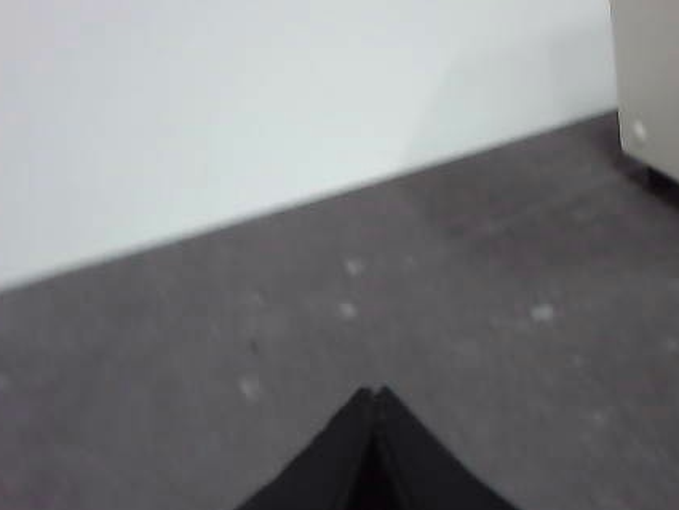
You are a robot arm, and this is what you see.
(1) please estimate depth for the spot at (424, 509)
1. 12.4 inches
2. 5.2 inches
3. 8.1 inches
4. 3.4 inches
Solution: 4
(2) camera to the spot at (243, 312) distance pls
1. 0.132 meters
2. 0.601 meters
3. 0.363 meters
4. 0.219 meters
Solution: 2
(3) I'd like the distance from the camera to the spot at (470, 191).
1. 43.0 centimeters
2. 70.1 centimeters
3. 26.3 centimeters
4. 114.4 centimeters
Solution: 2
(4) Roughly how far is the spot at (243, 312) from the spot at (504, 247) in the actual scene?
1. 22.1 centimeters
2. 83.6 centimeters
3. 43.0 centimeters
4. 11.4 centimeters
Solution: 1
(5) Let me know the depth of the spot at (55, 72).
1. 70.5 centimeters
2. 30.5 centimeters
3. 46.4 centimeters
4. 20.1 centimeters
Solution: 1
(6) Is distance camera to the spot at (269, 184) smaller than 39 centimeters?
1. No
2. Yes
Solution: 1
